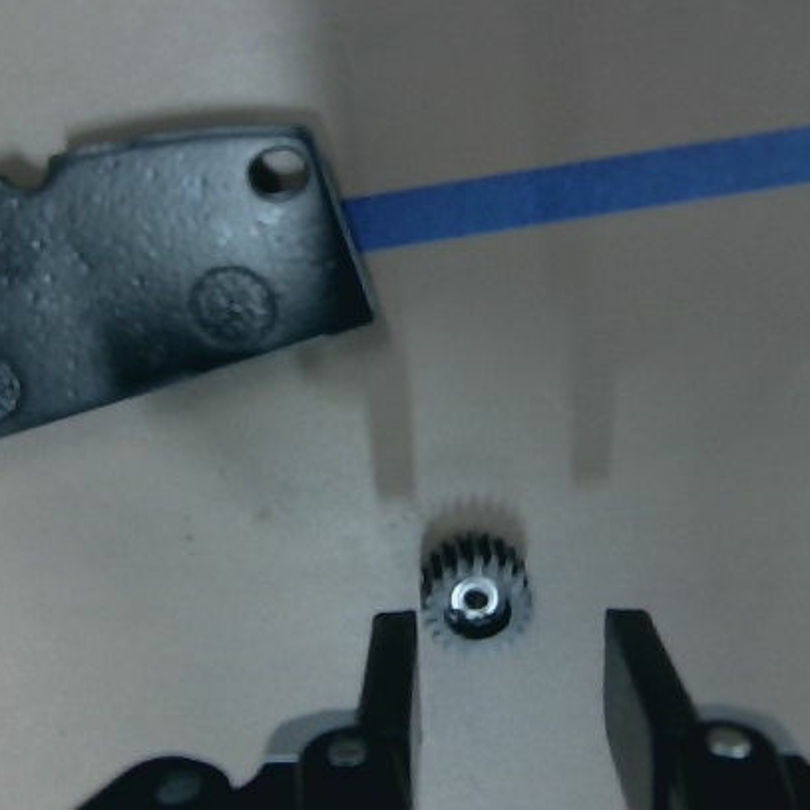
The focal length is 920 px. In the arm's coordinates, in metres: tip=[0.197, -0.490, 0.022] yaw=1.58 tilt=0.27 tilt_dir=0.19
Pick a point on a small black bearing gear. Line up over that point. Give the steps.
Small black bearing gear: at (474, 598)
Where the gripper would land: (495, 578)
Offset right in the image ≈ -0.004 m
Offset up in the image ≈ -0.005 m
Image right, in the arm's axes = (cos(yaw), sin(yaw)) = (cos(1.58), sin(1.58)) = (-0.009, 1.000)
Image up, in the arm's axes = (-sin(yaw), cos(yaw)) = (-1.000, -0.009)
Move = offset right × image right + offset up × image up = -0.004 × (-0.009, 1.000) + (-0.005) × (-1.000, -0.009) = (0.005, -0.004) m
New position = tip + move = (0.197, -0.490) + (0.005, -0.004) = (0.202, -0.494) m
Length of the move = √(0.005² + (-0.004)²) = 0.006 m
Lined up already (within 0.02 m)? 0.006 < 0.02, so yes
